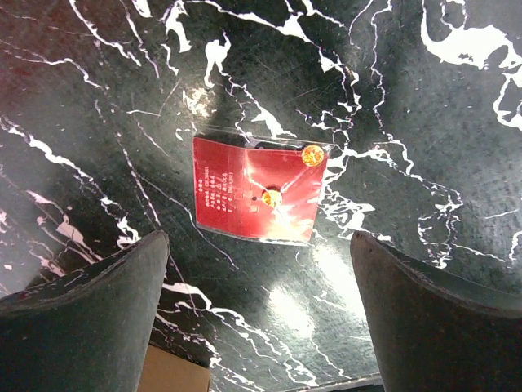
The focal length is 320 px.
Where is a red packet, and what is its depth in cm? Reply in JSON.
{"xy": [258, 185], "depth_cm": 17.1}
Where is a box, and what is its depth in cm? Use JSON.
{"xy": [167, 373], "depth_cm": 28.4}
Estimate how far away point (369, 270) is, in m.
0.12
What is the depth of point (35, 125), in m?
0.17
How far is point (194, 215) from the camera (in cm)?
19.4
